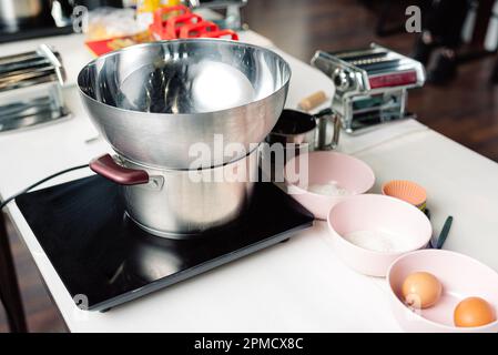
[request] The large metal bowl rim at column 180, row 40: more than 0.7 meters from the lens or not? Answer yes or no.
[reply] Yes.
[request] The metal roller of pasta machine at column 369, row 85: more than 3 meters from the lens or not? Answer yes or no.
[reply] No.
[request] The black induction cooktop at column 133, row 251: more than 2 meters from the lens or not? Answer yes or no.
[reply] No.
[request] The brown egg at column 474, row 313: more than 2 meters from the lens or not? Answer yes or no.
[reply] No.
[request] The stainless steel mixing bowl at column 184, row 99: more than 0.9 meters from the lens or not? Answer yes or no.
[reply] Yes.
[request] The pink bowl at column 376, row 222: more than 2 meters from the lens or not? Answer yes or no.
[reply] No.
